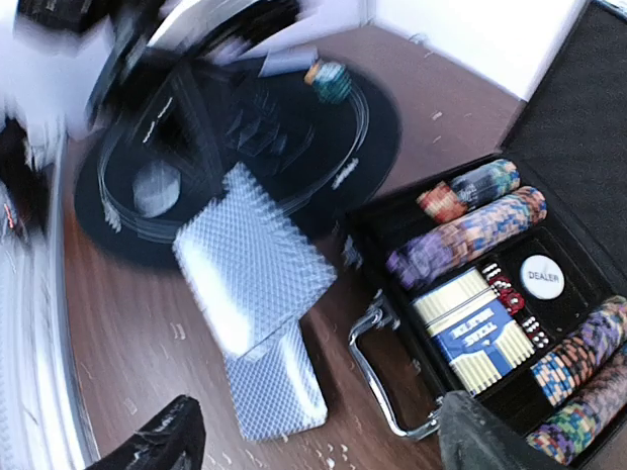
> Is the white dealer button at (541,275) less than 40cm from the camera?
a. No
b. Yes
b
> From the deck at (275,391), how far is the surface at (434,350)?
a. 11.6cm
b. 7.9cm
a
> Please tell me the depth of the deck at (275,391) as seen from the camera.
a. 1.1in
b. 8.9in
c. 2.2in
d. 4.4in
b
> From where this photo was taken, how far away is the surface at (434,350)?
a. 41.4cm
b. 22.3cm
b
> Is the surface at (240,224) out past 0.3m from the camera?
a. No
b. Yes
a
